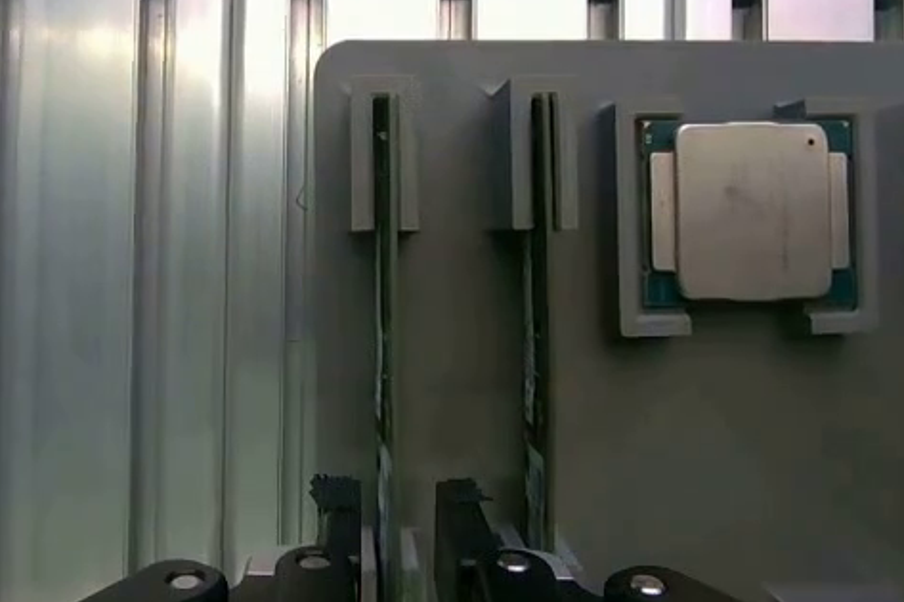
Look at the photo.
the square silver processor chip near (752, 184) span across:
4 cm
